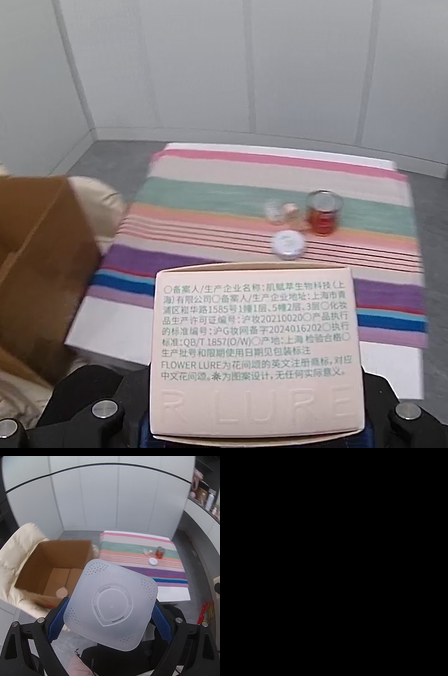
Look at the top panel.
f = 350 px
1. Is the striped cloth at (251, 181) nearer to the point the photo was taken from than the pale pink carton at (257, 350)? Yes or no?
no
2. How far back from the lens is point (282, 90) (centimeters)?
Roughly 134.0 centimeters from the viewpoint.
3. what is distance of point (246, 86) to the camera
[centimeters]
It's about 137.7 centimeters away.
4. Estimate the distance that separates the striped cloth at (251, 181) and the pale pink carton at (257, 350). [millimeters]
Around 653 millimeters, point to point.
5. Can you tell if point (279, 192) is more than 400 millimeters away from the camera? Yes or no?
yes
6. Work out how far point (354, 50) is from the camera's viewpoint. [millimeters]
Maybe 1118 millimeters.
